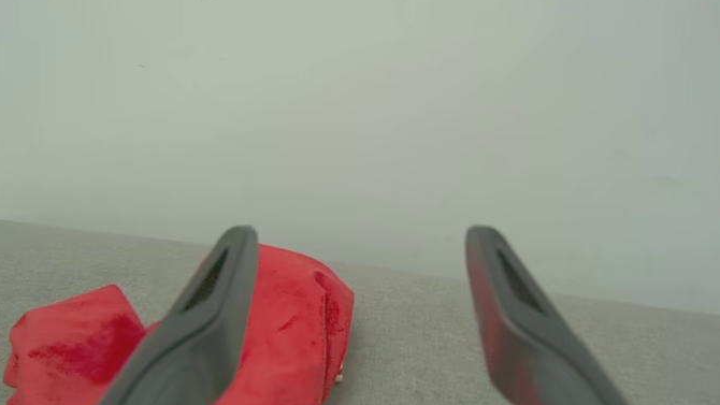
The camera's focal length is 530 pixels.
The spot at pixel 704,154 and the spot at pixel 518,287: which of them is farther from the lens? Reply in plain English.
The spot at pixel 704,154 is more distant.
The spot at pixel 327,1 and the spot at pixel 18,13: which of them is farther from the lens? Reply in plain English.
The spot at pixel 18,13 is more distant.
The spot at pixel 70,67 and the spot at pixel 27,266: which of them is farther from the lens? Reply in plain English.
The spot at pixel 70,67 is more distant.
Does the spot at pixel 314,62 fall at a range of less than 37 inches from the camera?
Yes.
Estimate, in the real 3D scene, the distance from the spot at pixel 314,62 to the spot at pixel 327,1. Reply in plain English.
Looks like 3 inches.
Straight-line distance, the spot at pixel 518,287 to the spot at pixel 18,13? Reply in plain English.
~33 inches
